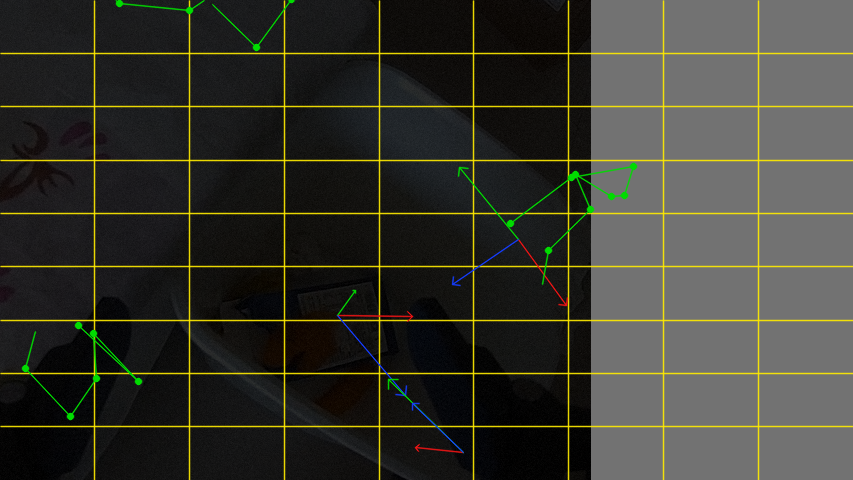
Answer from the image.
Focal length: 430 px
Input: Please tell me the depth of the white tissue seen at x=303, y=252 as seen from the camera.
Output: About 467 mm.
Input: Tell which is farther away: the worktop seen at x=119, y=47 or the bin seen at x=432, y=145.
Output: The bin.
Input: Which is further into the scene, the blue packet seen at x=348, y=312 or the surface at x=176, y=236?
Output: The blue packet seen at x=348, y=312.
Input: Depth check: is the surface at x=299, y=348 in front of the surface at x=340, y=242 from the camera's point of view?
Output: Yes.
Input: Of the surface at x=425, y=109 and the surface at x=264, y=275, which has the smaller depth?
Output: The surface at x=425, y=109.
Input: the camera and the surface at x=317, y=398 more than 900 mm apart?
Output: No.
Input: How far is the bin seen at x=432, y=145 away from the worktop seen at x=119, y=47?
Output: About 228 mm.
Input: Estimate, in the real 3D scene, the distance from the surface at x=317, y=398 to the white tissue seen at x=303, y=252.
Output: About 160 mm.
